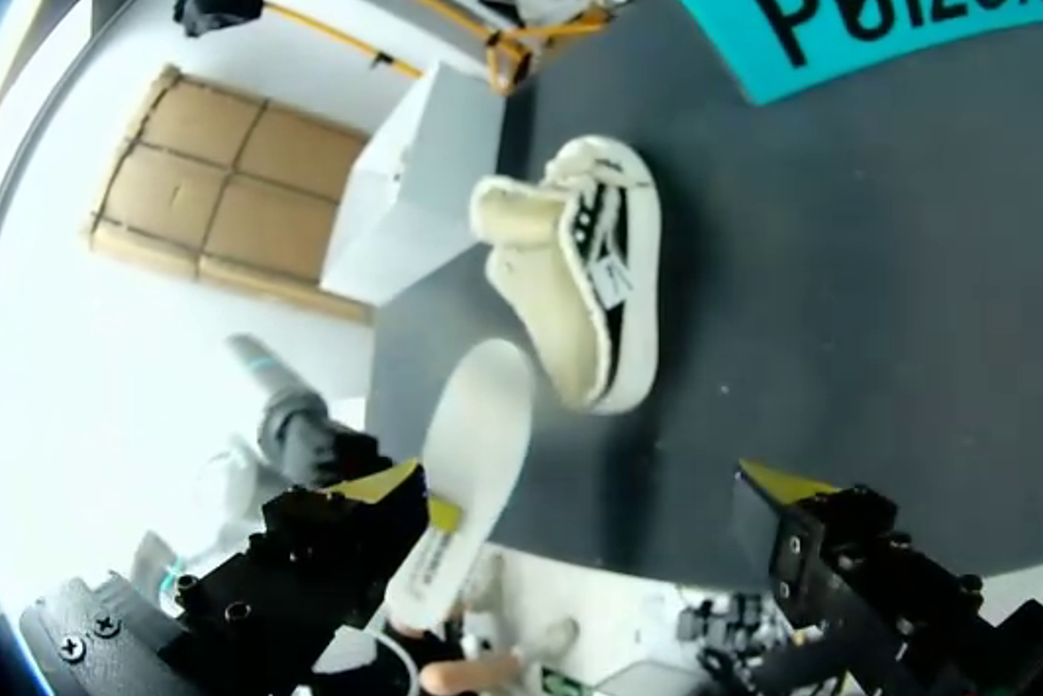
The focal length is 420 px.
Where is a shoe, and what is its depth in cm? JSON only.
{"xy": [573, 238], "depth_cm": 28.3}
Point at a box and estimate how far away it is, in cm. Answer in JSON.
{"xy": [242, 212], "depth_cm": 108.9}
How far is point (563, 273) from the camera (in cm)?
35.6
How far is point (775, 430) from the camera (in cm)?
24.8
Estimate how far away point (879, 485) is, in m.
0.191
